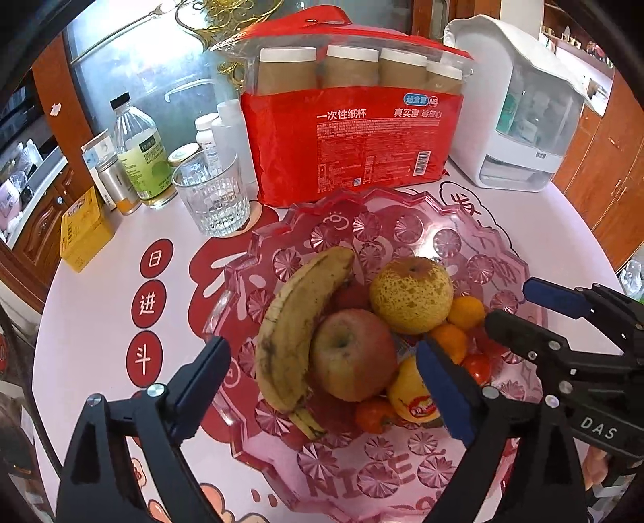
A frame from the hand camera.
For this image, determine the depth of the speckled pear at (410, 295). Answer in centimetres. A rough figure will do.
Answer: About 17 cm
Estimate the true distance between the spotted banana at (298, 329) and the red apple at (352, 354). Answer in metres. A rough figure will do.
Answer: About 0.04 m
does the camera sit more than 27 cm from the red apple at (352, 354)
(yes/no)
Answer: No
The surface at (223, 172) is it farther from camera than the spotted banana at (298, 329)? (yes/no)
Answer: Yes
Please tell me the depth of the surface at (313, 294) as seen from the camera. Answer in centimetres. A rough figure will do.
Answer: About 18 cm
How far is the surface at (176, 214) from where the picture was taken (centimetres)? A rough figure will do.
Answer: About 32 cm
